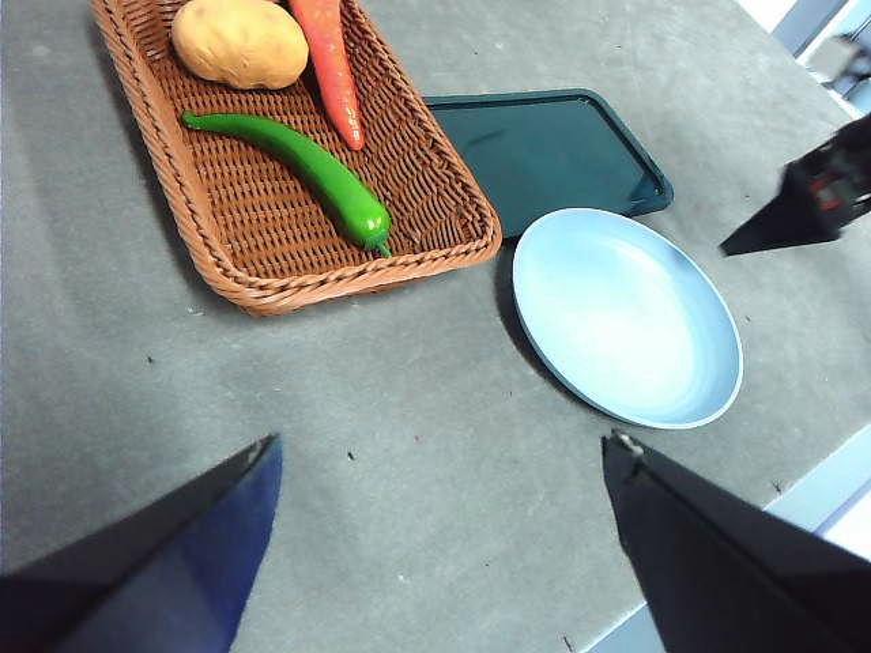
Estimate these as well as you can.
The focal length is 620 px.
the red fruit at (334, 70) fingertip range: 0.41 m
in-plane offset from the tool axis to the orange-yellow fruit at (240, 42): left 0.14 m; up 0.11 m
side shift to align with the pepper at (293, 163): left 0.10 m
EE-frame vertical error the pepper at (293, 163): up 0.03 m
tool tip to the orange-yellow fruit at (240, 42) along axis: 0.35 m
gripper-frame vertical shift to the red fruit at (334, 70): up 0.09 m
